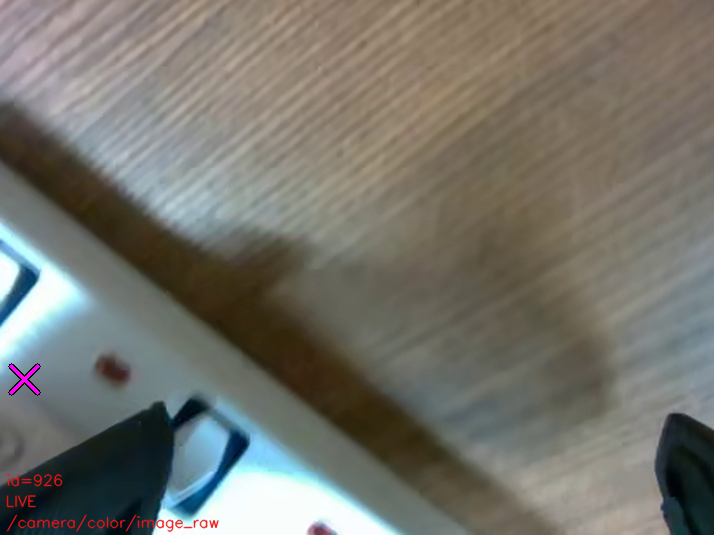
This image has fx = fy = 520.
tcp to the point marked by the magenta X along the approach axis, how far ~0.015 m
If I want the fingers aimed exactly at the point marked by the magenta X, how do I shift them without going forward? Left: 0.083 m; up: 0.001 m
